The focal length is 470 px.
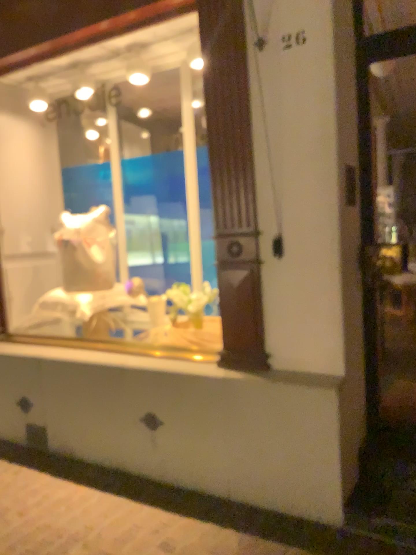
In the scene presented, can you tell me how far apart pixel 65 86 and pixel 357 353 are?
3.02 metres

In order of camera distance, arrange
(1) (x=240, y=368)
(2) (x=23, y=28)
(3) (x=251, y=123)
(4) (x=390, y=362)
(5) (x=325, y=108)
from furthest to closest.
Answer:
(4) (x=390, y=362), (2) (x=23, y=28), (1) (x=240, y=368), (3) (x=251, y=123), (5) (x=325, y=108)

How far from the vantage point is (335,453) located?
2.25 m

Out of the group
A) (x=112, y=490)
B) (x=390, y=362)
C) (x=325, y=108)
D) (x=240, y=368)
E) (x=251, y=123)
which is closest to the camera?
(x=325, y=108)

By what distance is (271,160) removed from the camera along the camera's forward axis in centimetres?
238

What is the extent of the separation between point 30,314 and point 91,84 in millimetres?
1910

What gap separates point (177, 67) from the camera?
329cm

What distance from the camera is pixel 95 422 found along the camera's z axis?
300 centimetres

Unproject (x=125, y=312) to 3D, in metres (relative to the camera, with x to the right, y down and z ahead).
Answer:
(-0.64, 0.32, 3.71)

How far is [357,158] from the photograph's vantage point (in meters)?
2.55

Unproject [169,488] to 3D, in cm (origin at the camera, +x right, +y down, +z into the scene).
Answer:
(-22, 125, 273)

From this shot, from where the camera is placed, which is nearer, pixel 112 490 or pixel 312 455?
pixel 312 455

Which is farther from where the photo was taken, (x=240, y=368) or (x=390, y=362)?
(x=390, y=362)

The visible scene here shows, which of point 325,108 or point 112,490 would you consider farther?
point 112,490

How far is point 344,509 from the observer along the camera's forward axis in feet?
7.56

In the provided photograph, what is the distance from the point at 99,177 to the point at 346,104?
2.31 meters

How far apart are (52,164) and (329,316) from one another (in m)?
3.08

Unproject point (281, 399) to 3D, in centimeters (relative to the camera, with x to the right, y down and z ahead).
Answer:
(37, 63, 234)

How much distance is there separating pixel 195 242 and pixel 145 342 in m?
0.90

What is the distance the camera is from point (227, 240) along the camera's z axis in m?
2.53

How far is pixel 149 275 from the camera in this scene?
155 inches

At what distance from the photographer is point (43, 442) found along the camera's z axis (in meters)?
3.27

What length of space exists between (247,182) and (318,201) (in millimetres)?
398
